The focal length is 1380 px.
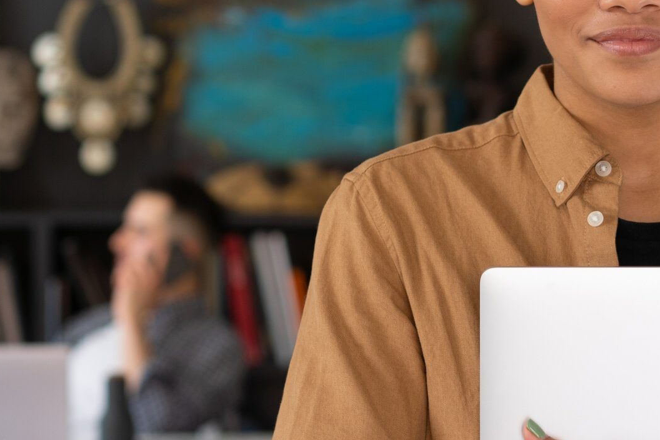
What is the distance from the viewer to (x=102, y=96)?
438cm

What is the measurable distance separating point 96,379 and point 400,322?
2.91 meters

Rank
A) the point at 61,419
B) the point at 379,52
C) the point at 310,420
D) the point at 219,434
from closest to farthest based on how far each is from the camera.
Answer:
the point at 310,420, the point at 61,419, the point at 219,434, the point at 379,52

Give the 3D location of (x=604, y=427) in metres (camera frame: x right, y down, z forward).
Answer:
(0.22, 0.16, 1.08)

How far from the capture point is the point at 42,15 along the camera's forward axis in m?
4.49

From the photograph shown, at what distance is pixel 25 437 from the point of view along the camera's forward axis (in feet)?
9.99

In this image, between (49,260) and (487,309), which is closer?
(487,309)

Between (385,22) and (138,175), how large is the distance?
944 millimetres

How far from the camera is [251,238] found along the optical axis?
4.30 metres

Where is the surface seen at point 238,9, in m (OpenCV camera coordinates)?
(-0.29, -0.67, 4.41)

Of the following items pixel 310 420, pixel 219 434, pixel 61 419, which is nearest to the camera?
pixel 310 420

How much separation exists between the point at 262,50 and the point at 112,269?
0.85 meters

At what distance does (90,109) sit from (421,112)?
104cm

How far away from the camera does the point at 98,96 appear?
14.4 ft

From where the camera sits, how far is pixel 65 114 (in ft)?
14.3

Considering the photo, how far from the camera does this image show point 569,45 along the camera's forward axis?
1.15 meters

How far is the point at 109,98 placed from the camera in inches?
172

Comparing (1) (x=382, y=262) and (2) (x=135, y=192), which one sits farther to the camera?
(2) (x=135, y=192)

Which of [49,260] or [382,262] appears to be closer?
[382,262]

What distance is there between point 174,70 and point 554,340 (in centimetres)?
348

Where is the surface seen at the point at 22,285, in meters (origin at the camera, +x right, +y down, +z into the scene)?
(-1.00, 0.21, 4.50)

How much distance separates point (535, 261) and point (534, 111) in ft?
0.46

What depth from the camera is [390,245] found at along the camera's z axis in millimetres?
1124
